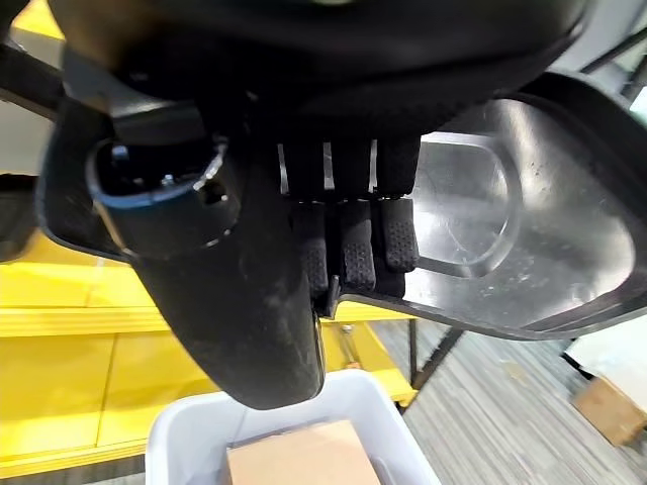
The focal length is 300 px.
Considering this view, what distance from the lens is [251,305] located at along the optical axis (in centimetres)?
6.2

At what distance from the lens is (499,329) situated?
0.103 metres

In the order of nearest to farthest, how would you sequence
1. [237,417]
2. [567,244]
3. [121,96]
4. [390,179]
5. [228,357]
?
1. [121,96]
2. [228,357]
3. [390,179]
4. [567,244]
5. [237,417]

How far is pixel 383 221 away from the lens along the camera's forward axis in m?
0.101

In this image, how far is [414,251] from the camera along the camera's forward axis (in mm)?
99

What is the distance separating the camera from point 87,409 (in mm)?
711

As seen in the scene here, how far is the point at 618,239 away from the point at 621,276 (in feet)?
0.070

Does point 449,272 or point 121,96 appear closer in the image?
point 121,96

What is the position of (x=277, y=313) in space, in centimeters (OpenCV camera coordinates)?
(-1.0, 1.3, 6.6)

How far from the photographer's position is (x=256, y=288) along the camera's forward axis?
0.060m

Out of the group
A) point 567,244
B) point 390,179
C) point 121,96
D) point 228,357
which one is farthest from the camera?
point 567,244

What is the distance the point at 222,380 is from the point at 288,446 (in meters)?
0.606

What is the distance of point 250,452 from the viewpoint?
54.5cm

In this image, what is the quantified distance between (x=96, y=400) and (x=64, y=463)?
0.138 m

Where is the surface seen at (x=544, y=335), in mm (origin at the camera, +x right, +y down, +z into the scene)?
(76, 29, 104)

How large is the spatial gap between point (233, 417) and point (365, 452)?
0.312 m

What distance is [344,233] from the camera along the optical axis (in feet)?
0.326

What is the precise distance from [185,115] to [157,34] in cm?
1.0

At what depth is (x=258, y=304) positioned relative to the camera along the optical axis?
6.2 centimetres

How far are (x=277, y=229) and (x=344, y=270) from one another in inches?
1.54

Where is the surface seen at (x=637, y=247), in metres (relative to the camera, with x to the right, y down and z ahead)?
(0.150, -0.002, 0.143)

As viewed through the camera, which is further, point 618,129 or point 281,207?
point 618,129

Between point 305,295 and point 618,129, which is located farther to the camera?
point 618,129
